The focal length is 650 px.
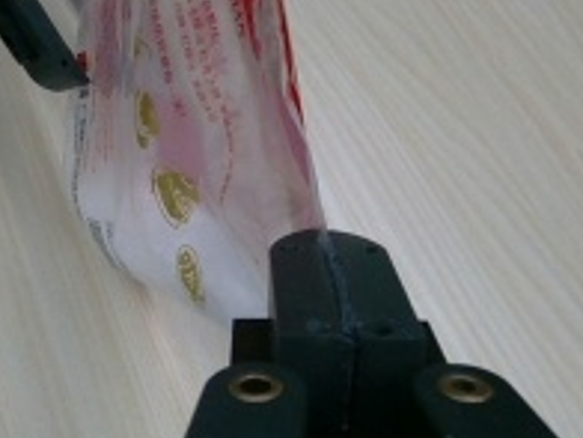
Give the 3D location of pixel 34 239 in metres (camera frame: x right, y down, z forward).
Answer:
(-0.121, 0.010, 0.299)

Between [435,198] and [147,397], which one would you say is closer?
[147,397]

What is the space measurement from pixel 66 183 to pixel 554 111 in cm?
29.6

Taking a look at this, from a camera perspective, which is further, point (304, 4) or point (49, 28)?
point (304, 4)

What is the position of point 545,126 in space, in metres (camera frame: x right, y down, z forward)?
(0.155, -0.056, 0.405)

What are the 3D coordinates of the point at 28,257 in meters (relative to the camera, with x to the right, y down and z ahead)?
(-0.122, 0.018, 0.294)

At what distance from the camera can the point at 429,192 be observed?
14.26 inches

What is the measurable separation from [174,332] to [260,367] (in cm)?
22.5

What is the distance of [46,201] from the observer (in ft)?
1.016

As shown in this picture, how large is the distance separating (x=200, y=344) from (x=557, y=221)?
215 mm

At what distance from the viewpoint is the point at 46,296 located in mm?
288

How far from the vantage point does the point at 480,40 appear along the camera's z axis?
42.9cm

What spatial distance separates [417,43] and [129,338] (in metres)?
0.257

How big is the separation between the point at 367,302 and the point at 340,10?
35.5 cm

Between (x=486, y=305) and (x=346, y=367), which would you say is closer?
(x=346, y=367)

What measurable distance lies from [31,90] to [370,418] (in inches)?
12.17

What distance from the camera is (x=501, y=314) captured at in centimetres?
33.5

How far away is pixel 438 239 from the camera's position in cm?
34.9

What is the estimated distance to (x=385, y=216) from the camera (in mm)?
349

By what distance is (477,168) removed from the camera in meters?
0.378

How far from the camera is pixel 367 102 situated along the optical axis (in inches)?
15.08

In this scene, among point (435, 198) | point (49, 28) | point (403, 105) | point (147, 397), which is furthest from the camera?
point (403, 105)

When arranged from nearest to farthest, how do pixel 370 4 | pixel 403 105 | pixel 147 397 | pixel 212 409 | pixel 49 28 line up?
pixel 212 409 → pixel 49 28 → pixel 147 397 → pixel 403 105 → pixel 370 4
